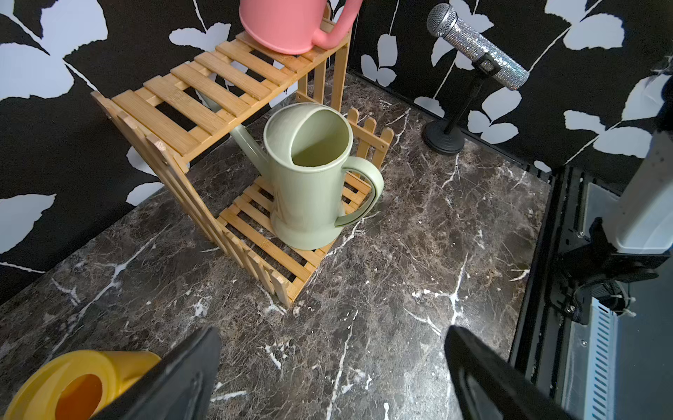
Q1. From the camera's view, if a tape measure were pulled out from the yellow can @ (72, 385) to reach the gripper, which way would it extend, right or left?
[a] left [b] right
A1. [b]

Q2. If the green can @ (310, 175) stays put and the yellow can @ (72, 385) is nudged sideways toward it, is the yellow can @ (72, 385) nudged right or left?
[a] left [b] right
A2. [b]

